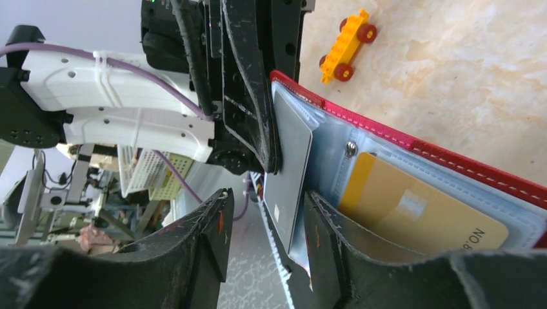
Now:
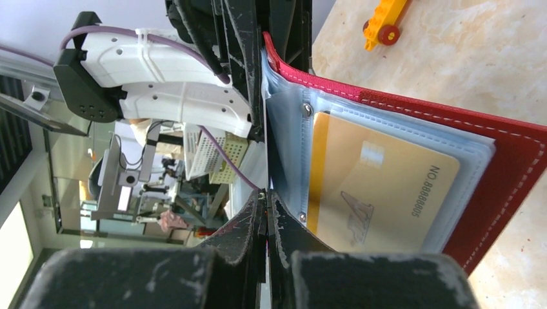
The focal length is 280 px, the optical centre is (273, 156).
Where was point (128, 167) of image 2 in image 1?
[52, 185]
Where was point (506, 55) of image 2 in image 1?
[443, 107]
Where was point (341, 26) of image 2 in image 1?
hidden
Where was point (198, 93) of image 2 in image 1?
[155, 115]
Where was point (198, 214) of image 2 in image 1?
[125, 228]
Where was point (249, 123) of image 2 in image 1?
[210, 148]
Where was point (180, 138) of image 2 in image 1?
[113, 149]
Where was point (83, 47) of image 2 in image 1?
[24, 67]
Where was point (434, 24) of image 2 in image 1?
[384, 69]
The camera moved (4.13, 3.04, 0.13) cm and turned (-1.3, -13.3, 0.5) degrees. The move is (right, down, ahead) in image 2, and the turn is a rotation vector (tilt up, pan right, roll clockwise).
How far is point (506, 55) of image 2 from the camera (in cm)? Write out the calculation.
In image 1: (443, 107)
Lens distortion: small
Without the rotation = (443, 107) rotated by (1.3, 13.3, -0.5) degrees = (549, 88)
Disparity in x = 549 − 506 = 43 px
Pixels from centre = 549 − 273 = 276 px
Depth = (focal length × move right − pixels from centre × move ahead) / disparity = (280 × 4.13 − 276 × 0.13) / 43 = (1156.4 − 35.88) / 43 = 1120.52 / 43 = 26.1 cm
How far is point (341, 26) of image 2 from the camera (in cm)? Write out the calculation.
In image 1: hidden, so can't triangulate
Estimated depth ≈ 54.6 cm
